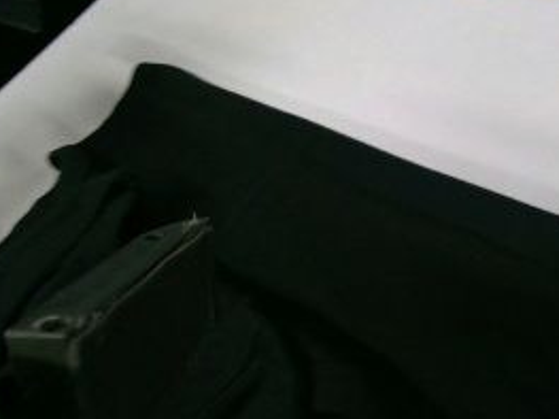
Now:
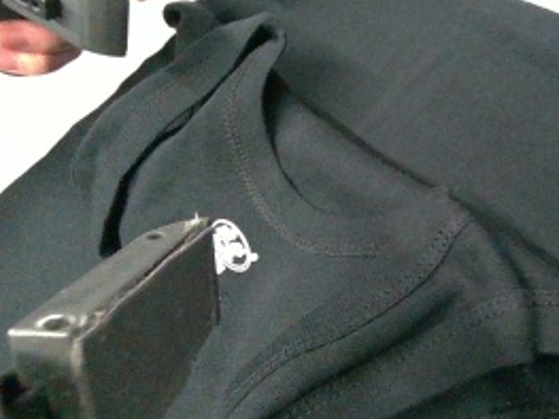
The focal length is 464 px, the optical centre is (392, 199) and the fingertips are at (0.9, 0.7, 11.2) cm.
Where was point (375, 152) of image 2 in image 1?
[222, 265]
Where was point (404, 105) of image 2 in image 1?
[243, 224]
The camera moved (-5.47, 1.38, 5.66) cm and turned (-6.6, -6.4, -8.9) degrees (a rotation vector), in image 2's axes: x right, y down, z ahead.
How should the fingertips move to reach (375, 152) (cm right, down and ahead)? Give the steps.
Same point in image 1: (222, 265)
Lens distortion: small
Without the rotation = (222, 265) rotated by (6.6, 6.4, 8.9) degrees = (276, 188)
Parallax in x = 276 - 375 = -99 px
Pixels from centre = 276 - 392 = -116 px
Depth = (focal length · move right - pixels from centre · move ahead) / parallax = (464 · (-5.47) - (-116) · 5.66) / (-99) = (-2538.08 - (-656.56)) / (-99) = -1881.52 / (-99) = 19.0 cm
Right of the camera = (x - centre x) · depth / focal length = (375 - 392) · 19.0 / 464 = -0.7 cm
Down from the camera = (y - centre y) · depth / focal length = (152 - 199) · 19.0 / 464 = -1.9 cm
Offset = (right, down, depth) - fingertips = (-0.7, -1.9, 19.0) - (0.9, 0.7, 11.2) = (-1.6, -2.6, 7.8) cm
Between the fingers? no
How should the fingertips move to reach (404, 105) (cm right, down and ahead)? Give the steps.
Same point in image 1: (243, 224)
Lens distortion: small
Without the rotation = (243, 224) rotated by (6.6, 6.4, 8.9) degrees = (300, 152)
Parallax in x = 300 - 404 = -104 px
Pixels from centre = 300 - 392 = -92 px
Depth = (focal length · move right - pixels from centre · move ahead) / parallax = (464 · (-5.47) - (-92) · 5.66) / (-104) = (-2538.08 - (-520.72)) / (-104) = -2017.36 / (-104) = 19.4 cm
Right of the camera = (x - centre x) · depth / focal length = (404 - 392) · 19.4 / 464 = 0.5 cm
Down from the camera = (y - centre y) · depth / focal length = (105 - 199) · 19.4 / 464 = -3.9 cm
Offset = (right, down, depth) - fingertips = (0.5, -3.9, 19.4) - (0.9, 0.7, 11.2) = (-0.4, -4.6, 8.2) cm
Between the fingers? no
